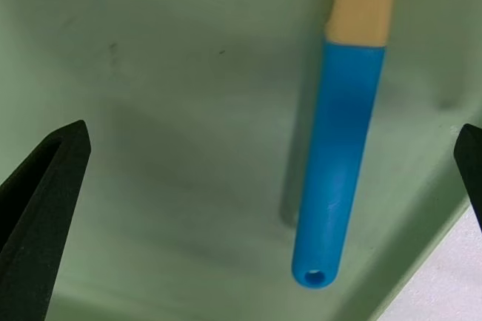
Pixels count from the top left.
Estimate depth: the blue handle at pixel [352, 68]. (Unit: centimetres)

11.4 cm

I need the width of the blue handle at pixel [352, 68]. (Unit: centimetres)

1.4 cm

